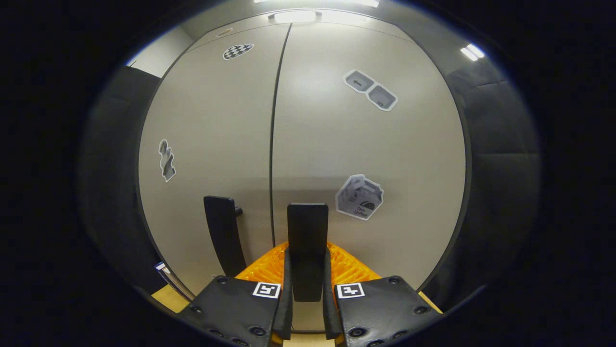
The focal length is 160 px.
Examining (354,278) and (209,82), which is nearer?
(354,278)

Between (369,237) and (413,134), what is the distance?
131mm

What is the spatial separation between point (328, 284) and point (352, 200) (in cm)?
9.0

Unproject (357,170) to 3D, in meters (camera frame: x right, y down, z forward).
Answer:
(0.044, -0.007, 0.135)

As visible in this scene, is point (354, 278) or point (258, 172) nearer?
point (354, 278)

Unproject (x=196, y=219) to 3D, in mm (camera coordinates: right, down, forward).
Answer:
(-137, 58, 143)

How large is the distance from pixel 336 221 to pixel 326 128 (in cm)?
9.9

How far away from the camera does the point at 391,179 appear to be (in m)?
0.135

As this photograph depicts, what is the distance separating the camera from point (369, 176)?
0.135 m

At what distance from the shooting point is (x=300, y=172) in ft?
0.449

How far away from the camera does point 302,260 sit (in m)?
0.101

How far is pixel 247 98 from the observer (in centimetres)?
13.3

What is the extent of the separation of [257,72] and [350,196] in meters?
0.185

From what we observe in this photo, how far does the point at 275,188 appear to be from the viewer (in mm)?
138

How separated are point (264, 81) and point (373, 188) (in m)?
0.170

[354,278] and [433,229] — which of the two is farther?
[433,229]

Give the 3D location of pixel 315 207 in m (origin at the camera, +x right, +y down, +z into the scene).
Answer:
(0.004, 0.023, 0.099)

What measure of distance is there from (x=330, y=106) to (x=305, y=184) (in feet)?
0.285

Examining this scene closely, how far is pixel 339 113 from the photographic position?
13.2 cm

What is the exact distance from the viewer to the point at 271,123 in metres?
0.135

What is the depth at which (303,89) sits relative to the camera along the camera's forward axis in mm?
132
